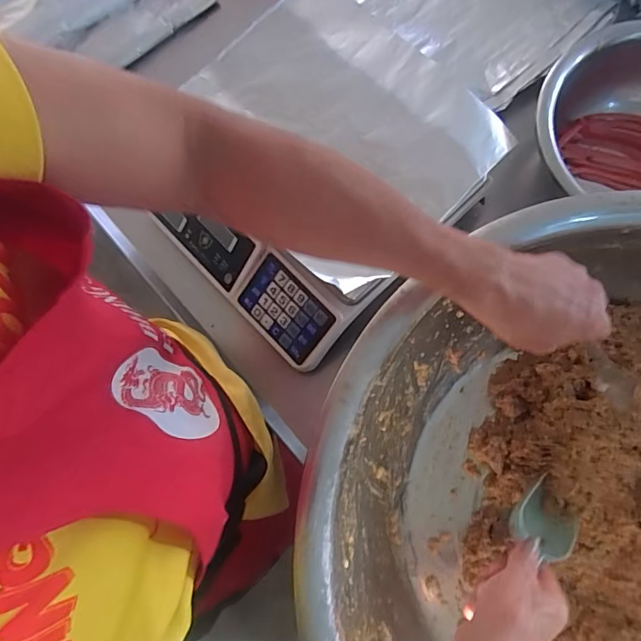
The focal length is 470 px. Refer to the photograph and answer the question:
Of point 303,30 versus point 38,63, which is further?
point 303,30

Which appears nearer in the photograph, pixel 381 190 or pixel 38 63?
pixel 38 63

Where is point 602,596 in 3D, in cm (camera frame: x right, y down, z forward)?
(29.5, 28.8, 44.6)

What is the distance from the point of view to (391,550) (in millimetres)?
498

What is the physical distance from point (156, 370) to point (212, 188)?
0.15m

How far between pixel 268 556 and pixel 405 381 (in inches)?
10.44

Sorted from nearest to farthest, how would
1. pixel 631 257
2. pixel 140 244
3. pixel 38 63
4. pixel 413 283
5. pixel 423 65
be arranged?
1. pixel 38 63
2. pixel 413 283
3. pixel 631 257
4. pixel 423 65
5. pixel 140 244

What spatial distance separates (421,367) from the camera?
51.1cm

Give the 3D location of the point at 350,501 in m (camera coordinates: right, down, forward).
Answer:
(0.031, 0.169, 0.430)

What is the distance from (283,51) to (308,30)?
1.60 inches

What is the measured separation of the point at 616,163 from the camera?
609 mm

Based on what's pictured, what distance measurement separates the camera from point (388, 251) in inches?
13.54

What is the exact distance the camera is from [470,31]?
2.260 ft

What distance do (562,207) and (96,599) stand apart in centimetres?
46.6

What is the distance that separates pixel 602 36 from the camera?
57.6 cm

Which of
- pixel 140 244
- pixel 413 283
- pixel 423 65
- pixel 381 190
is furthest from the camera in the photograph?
pixel 140 244

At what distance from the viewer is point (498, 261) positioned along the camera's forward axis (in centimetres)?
34.1

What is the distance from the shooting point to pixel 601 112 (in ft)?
2.05

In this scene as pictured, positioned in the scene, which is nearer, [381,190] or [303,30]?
[381,190]

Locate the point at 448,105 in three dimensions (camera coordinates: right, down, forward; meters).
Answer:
(0.156, -0.254, 0.556)

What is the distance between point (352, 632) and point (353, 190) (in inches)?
13.79

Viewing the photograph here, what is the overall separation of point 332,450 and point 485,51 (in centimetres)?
62.3

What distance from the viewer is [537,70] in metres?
0.65
